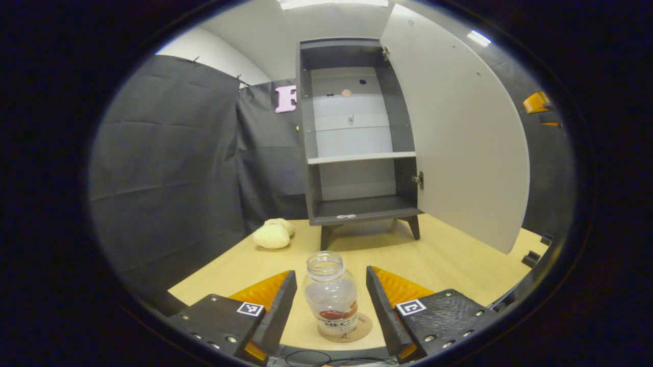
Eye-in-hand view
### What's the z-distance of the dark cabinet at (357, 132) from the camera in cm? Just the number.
68.6

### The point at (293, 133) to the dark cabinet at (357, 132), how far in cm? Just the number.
56.6

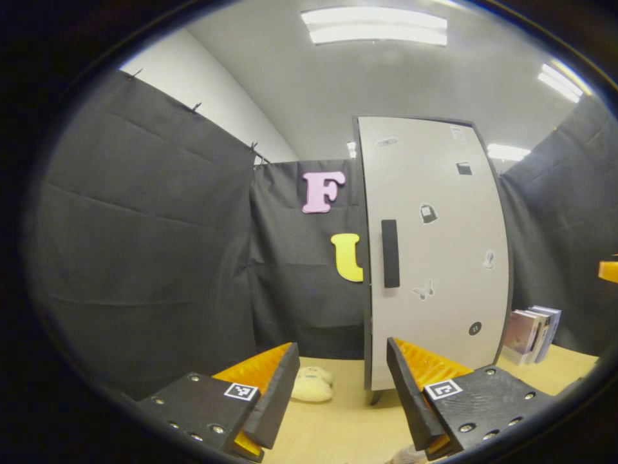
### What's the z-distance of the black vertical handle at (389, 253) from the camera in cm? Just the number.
38.9

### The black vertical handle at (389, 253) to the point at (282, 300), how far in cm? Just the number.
76.5

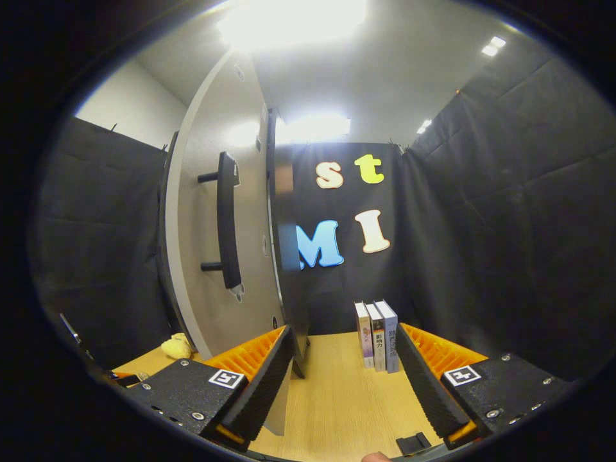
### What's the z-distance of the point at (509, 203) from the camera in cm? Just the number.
43.7

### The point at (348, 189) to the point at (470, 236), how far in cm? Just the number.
80.4

